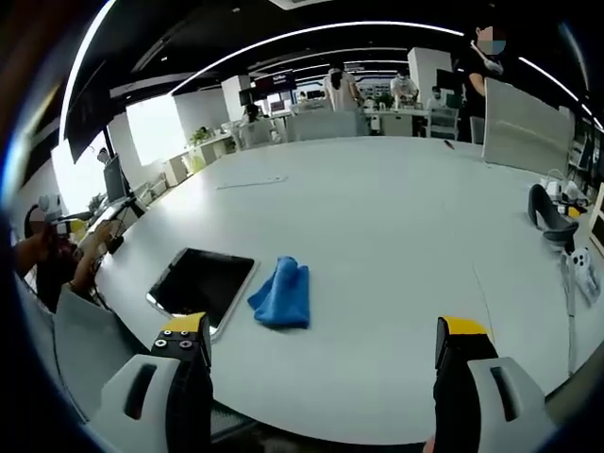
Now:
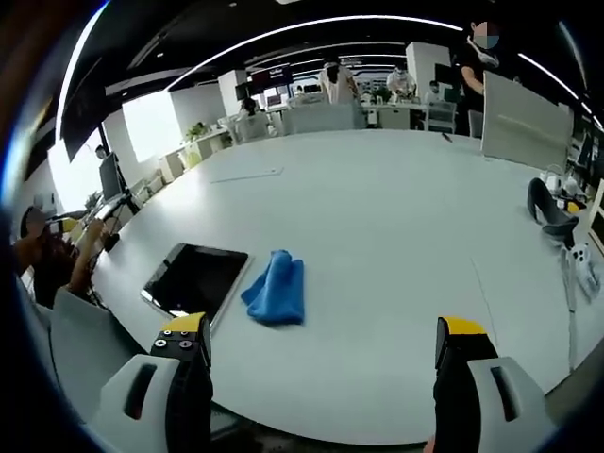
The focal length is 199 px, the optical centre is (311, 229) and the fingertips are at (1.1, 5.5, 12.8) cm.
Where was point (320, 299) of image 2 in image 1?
[325, 304]
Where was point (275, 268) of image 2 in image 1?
[281, 274]
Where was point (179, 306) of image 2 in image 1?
[186, 310]
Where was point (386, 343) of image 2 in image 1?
[388, 346]
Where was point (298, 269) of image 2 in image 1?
[304, 275]
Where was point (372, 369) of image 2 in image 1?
[374, 372]
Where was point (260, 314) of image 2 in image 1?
[267, 318]
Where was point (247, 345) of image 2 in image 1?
[254, 348]
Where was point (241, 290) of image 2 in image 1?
[247, 295]
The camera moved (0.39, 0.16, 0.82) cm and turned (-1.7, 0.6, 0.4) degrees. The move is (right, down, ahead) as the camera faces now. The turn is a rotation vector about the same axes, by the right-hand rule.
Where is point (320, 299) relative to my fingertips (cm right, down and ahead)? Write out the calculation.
Same point in image 1: (325, 304)
Lens distortion: small
With the camera's turn undone = (325, 304) rotated by (1.7, -0.6, -0.4) degrees = (323, 297)
Parallax in x = 323 − 320 = 3 px, too small to triangulate
Estimated depth ≈ 24.1 cm
Right of the camera ≈ 1.1 cm
Down from the camera ≈ 8.8 cm
From the fingertips = (right, down, depth) − fingertips = (1.1, 8.8, 24.1) − (1.1, 5.5, 12.8) = (0.0, 3.3, 11.3) cm
Between the fingers? no
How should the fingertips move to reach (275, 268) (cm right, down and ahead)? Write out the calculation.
Same point in image 1: (281, 274)
Lens distortion: small
With the camera's turn undone = (281, 274) rotated by (1.7, -0.6, -0.4) degrees = (279, 268)
Parallax in x = 279 − 275 = 4 px, too small to triangulate
Estimated depth ≈ 26.2 cm
Right of the camera ≈ -4.9 cm
Down from the camera ≈ 5.2 cm
From the fingertips = (right, down, depth) − fingertips = (-4.9, 5.2, 26.2) − (1.1, 5.5, 12.8) = (-6.0, -0.3, 13.4) cm
Between the fingers? no
